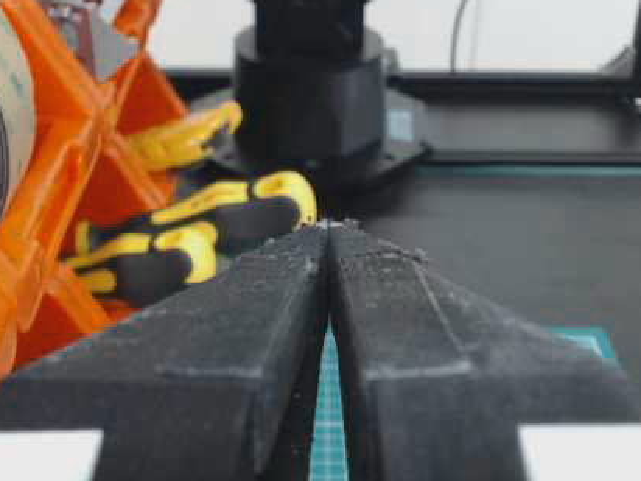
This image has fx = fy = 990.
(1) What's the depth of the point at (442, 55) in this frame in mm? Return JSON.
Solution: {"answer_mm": 2564}
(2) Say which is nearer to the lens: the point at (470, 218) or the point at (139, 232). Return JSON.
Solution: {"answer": "point at (139, 232)"}
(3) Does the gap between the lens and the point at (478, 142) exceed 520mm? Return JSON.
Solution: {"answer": true}
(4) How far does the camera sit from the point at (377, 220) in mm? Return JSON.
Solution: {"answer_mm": 958}
